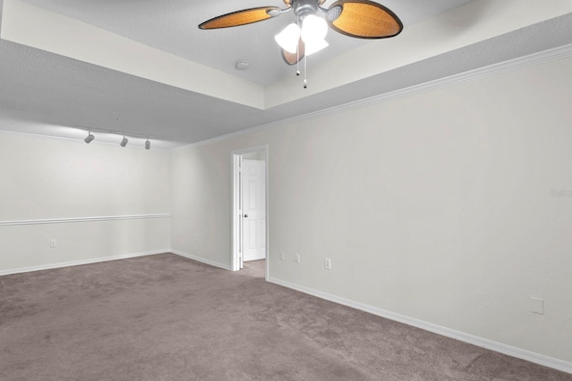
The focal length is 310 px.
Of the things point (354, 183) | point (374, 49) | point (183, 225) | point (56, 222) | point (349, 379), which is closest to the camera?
point (349, 379)

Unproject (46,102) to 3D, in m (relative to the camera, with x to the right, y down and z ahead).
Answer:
(-2.81, -1.03, 3.55)

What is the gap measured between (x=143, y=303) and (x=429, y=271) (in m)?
3.32

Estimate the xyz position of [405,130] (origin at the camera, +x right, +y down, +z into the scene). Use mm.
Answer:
(1235, -618, 3218)

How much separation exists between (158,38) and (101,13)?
1.52 feet

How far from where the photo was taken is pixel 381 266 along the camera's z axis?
3393 millimetres

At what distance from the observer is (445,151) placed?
2949 millimetres

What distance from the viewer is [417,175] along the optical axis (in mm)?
3130

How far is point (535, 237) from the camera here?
8.10 feet

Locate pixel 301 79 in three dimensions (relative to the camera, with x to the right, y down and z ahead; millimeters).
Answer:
(169, -1233, 3437)

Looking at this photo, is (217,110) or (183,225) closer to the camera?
(217,110)

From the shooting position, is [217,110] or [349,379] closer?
[349,379]

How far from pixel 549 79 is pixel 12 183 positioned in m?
7.27

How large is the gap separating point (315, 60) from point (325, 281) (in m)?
2.62

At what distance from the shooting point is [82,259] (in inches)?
232

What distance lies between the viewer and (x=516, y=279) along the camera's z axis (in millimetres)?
2545

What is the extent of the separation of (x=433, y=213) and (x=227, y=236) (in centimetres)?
361

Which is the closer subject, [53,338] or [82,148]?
[53,338]

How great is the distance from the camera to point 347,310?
356 cm

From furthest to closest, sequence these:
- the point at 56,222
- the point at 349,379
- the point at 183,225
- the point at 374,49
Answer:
1. the point at 183,225
2. the point at 56,222
3. the point at 374,49
4. the point at 349,379

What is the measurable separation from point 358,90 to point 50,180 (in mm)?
5635

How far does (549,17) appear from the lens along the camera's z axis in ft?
6.48

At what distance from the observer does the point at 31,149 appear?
532 cm
